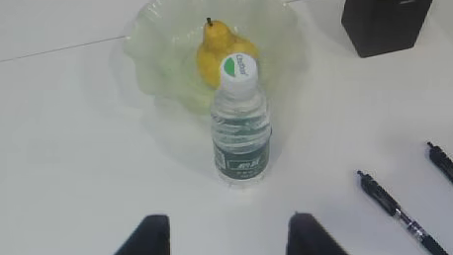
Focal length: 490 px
Q1. How wide must the gripper open to fit around the bottle at (241, 125)?
A1. 5.3 cm

Q2. Tell me the distance from the viewpoint to the bottle at (241, 125).
A2. 43.4 cm

